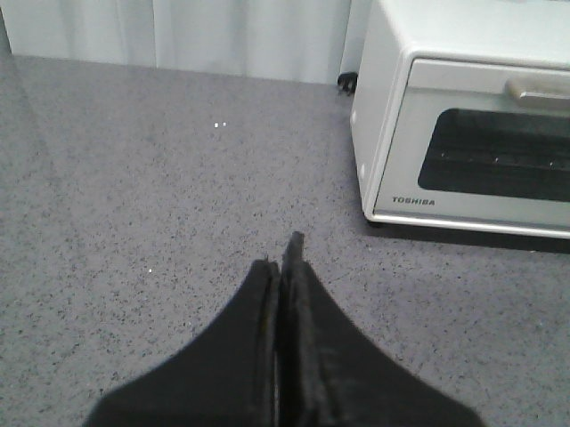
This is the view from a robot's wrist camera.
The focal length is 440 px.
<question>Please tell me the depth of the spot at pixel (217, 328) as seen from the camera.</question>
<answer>Roughly 0.082 meters from the viewpoint.</answer>
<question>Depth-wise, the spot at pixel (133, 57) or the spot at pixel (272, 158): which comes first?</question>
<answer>Pretty sure it's the spot at pixel (272, 158).</answer>
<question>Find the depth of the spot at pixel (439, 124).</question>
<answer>The spot at pixel (439, 124) sits about 0.369 meters away.</answer>
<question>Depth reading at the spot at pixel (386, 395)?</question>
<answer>Estimated at 0.061 meters.</answer>
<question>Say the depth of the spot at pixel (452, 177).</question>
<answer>I'd estimate 0.402 meters.</answer>
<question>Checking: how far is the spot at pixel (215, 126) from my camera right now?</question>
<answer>Roughly 0.616 meters.</answer>
